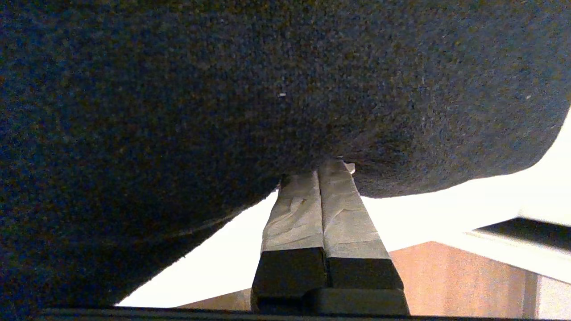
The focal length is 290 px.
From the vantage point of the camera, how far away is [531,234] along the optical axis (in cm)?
41.0

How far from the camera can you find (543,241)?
392 mm

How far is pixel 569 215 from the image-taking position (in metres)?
0.382

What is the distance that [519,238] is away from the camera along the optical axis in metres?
0.410

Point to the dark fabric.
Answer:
[223, 89]
